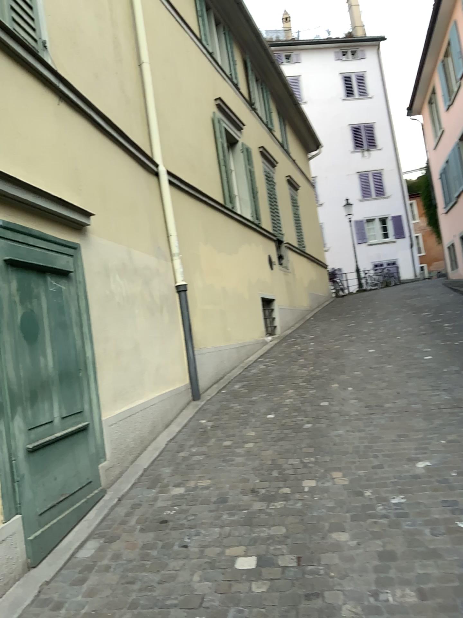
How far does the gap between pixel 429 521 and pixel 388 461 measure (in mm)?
872

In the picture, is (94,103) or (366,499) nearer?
(366,499)

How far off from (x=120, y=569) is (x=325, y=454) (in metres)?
1.80

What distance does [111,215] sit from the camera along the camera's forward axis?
15.3 ft

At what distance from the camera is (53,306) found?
3.41 metres

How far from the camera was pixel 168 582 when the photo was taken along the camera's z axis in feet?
8.40

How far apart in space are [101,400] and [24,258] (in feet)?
4.24

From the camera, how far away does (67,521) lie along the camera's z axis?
317cm

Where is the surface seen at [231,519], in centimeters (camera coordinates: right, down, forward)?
(-1, 127, 309)

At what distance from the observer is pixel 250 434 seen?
4629 mm

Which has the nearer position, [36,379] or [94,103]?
[36,379]

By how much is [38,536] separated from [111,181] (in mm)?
3083

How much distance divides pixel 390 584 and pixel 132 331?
3.11 m

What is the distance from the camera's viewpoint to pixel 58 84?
396 centimetres

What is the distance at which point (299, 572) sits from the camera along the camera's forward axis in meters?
2.49

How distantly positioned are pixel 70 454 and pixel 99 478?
0.43m

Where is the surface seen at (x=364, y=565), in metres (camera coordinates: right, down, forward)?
(0.63, 1.23, 2.47)

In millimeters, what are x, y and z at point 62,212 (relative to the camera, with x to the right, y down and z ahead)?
(-1211, -676, 3686)

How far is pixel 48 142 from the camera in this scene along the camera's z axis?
3684 millimetres

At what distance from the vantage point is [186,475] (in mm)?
3871
